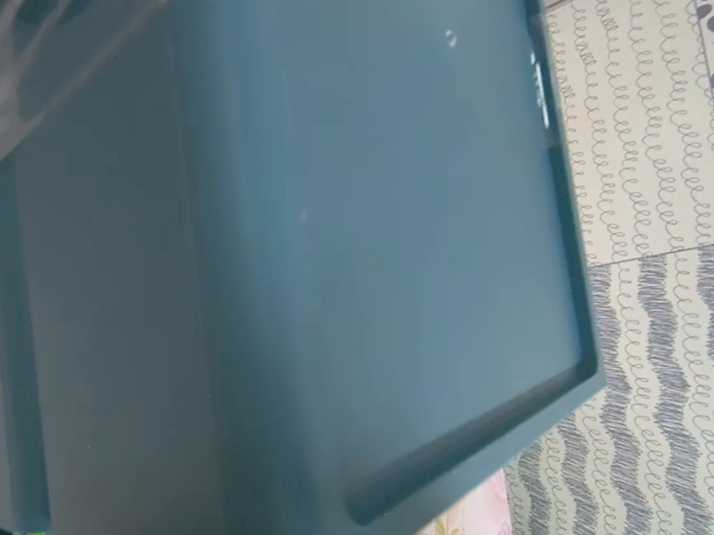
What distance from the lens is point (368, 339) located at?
0.09 m

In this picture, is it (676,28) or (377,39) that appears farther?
(676,28)

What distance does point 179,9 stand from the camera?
75mm

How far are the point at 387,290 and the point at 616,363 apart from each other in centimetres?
70.7

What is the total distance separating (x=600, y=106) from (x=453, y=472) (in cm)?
73.8

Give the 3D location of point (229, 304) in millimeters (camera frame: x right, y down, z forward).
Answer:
(-18, 5, 71)

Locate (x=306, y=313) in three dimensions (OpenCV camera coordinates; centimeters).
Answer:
(-0.8, 0.6, 7.7)

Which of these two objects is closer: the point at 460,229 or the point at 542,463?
the point at 460,229

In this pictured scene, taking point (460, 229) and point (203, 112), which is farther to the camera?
point (460, 229)

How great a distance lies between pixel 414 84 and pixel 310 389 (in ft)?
0.25

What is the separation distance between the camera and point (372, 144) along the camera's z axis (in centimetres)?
10.5

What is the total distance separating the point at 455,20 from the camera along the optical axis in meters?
0.15

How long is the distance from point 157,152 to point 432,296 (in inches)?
2.49

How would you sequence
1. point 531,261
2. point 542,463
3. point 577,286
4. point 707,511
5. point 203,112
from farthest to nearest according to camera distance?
1. point 542,463
2. point 707,511
3. point 577,286
4. point 531,261
5. point 203,112

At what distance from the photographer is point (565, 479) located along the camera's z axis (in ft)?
2.46

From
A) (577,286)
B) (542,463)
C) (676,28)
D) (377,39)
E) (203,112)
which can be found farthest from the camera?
(542,463)

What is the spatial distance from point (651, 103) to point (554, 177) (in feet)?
1.99

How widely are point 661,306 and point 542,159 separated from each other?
58.9 centimetres

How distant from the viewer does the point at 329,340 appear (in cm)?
8.2

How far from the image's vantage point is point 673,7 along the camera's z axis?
72.0cm

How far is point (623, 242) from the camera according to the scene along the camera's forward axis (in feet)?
2.40

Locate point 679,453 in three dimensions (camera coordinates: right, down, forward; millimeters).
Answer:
(364, 206, 687)

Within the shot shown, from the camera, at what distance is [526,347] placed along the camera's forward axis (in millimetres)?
161
